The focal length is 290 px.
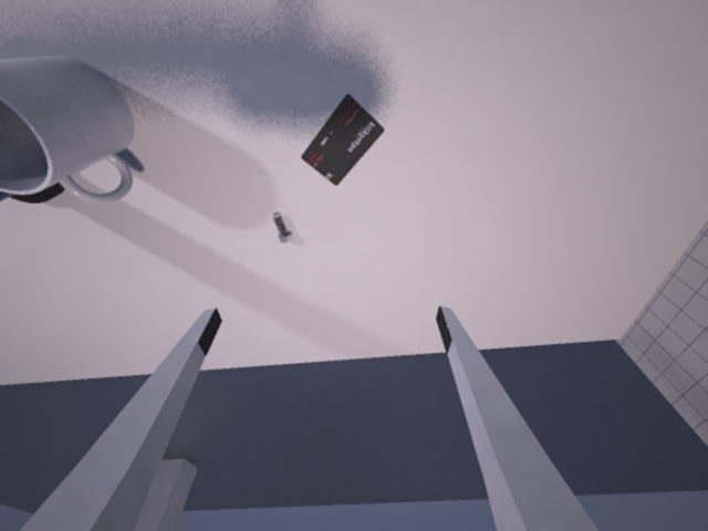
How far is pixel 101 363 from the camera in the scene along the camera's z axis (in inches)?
23.14

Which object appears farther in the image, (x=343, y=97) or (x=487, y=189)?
(x=487, y=189)

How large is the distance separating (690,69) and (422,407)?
212.5 centimetres

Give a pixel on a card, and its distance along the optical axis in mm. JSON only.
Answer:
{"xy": [342, 141], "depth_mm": 322}

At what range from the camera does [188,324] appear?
1.690 ft

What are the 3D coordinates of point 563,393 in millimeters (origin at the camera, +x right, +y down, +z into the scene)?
(1398, 852, 1919)

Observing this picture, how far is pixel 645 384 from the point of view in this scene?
1855 millimetres

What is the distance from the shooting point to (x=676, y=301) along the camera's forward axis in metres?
0.44

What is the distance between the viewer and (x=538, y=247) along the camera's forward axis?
41.5cm

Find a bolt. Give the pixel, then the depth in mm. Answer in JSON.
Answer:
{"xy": [281, 229], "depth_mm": 380}

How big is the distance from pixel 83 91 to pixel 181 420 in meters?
2.52

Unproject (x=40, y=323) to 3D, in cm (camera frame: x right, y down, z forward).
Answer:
(-55.7, 10.3, 51.1)

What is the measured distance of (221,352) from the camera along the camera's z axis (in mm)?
567

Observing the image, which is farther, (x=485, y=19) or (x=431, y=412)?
(x=431, y=412)

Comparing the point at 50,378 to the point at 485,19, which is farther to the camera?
the point at 50,378

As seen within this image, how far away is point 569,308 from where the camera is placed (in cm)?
49.4

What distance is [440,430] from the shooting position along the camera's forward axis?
89.49 inches

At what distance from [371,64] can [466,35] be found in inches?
3.54

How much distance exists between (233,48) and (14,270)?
0.48 meters

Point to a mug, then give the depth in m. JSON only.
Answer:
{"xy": [63, 125], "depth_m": 0.233}
